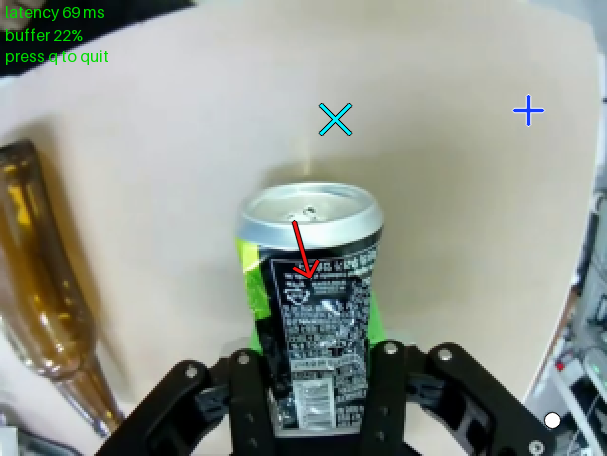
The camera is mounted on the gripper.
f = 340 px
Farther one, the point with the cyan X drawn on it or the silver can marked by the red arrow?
the point with the cyan X drawn on it
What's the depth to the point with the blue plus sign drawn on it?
118mm
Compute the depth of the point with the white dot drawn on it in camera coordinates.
1515mm
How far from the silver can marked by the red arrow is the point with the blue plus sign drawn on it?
115mm
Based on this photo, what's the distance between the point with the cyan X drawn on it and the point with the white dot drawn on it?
2394mm
